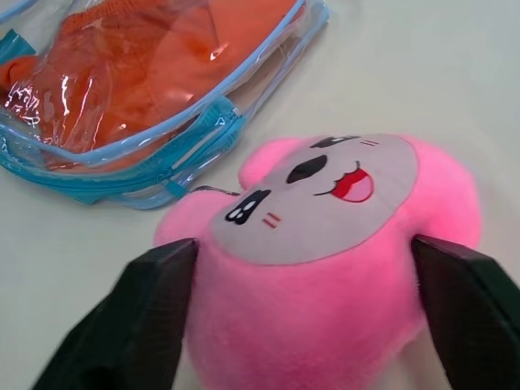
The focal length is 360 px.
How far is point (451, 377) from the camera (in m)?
0.075
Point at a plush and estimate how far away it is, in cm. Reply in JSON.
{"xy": [321, 276], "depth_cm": 7.9}
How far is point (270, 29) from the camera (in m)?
0.195
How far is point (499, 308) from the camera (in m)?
0.063
